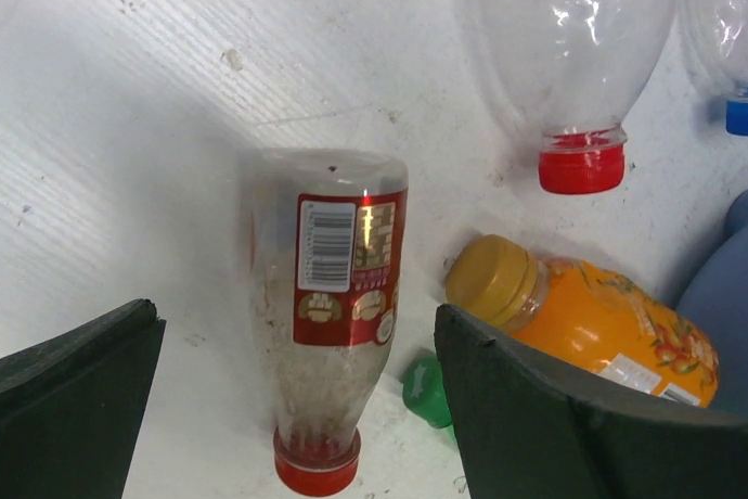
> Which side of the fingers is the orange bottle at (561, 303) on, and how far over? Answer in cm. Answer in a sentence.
To be in line with the orange bottle at (561, 303), the fingertips should slide 11.2 centimetres to the right.
